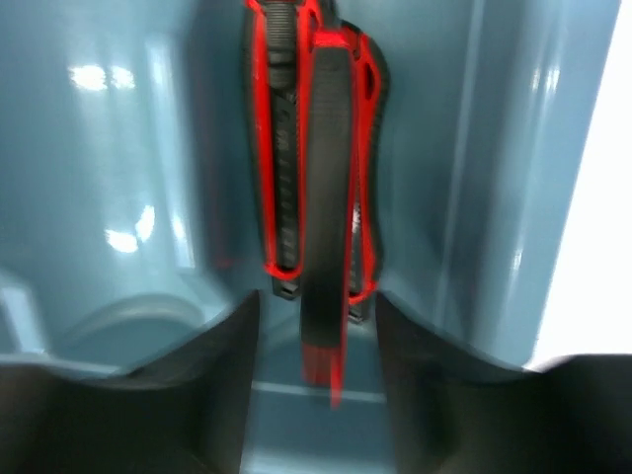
between point <341, 330> and point <99, 323> which is further from camera -> That's point <99, 323>.
between point <264, 115> and point <370, 250> which is further from camera -> That's point <370, 250>.
between point <45, 297> and point <316, 279> which is further from camera -> That's point <45, 297>.
Calculate the distance from point <292, 70> to point <45, 297>. [m] -> Approximately 0.193 metres.
